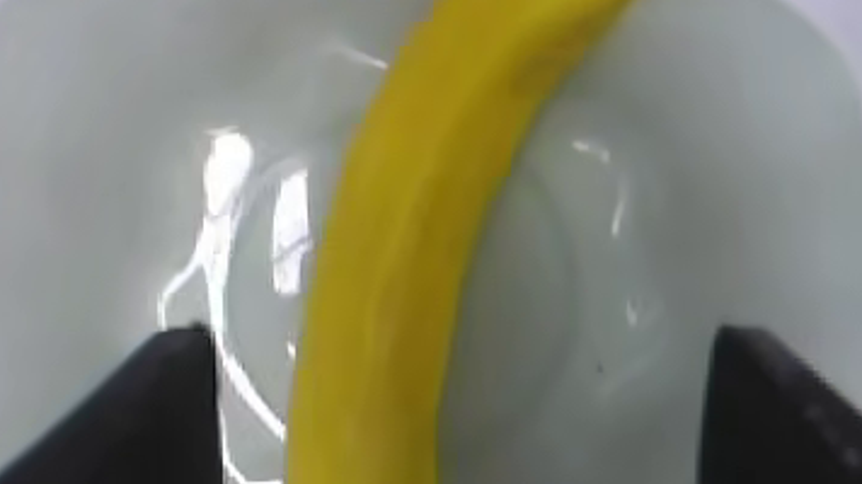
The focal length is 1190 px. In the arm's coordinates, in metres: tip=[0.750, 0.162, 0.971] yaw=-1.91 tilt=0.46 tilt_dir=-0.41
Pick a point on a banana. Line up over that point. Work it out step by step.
Banana: at (422, 281)
Spot straight below the gripper: (420, 286)
Gap right in the image ≈ 0.001 m
Gap up in the image ≈ 0.001 m
Image right, in the arm's axes = (cos(yaw), sin(yaw)) = (cos(-1.91), sin(-1.91)) = (-0.333, -0.943)
Image up, in the arm's axes = (-sin(yaw), cos(yaw)) = (0.943, -0.333)
Move = gap right * image right + gap up * image up = 0.001 * (-0.333, -0.943) + 0.001 * (0.943, -0.333) = (0.001, -0.001) m
New position = tip + move = (0.750, 0.162) + (0.001, -0.001) = (0.751, 0.161) m
Distance to move = sqrt(0.001^2 + (-0.001)^2) = 0.001 m
Already lined up (within 0.02 m)? 0.001 < 0.02, so yes
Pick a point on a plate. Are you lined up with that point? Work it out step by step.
Plate: at (69, 165)
Spot straight below the gripper: (420, 286)
Gap right in the image ≈ -0.083 m
Gap up in the image ≈ 0.028 m
Image right, in the arm's axes = (cos(yaw), sin(yaw)) = (cos(-1.91), sin(-1.91)) = (-0.333, -0.943)
Image up, in the arm's axes = (-sin(yaw), cos(yaw)) = (0.943, -0.333)
Move = gap right * image right + gap up * image up = -0.083 * (-0.333, -0.943) + 0.028 * (0.943, -0.333) = (0.054, 0.069) m
New position = tip + move = (0.750, 0.162) + (0.054, 0.069) = (0.804, 0.231) m
Distance to move = sqrt(0.054^2 + 0.069^2) = 0.088 m
Lined up (within 0.02 m)? 0.088 >= 0.02, so no
